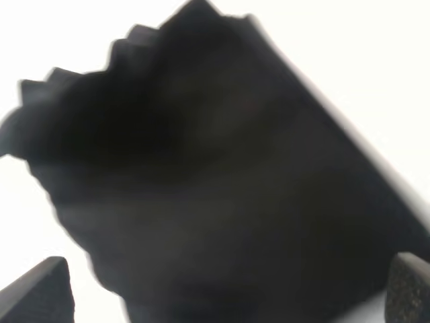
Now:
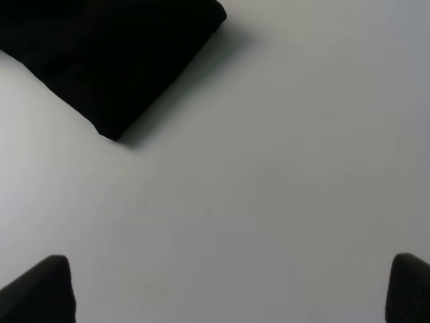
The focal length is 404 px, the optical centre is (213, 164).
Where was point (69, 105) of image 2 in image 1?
out of view
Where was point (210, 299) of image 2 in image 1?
out of view
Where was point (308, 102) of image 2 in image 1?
out of view
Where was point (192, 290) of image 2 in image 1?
out of view
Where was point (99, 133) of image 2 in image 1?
out of view
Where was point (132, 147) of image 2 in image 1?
out of view
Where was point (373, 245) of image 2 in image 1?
out of view
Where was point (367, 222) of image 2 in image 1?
out of view
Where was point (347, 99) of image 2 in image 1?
out of view
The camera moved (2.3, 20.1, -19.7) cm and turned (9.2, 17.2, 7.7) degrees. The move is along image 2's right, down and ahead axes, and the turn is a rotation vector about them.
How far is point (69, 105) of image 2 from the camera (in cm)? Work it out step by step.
Match in image 1: out of view, so can't triangulate
Estimated depth ~ 38.8 cm
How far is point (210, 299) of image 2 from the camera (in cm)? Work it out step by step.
Match in image 1: out of view, so can't triangulate
Estimated depth ~ 33.7 cm
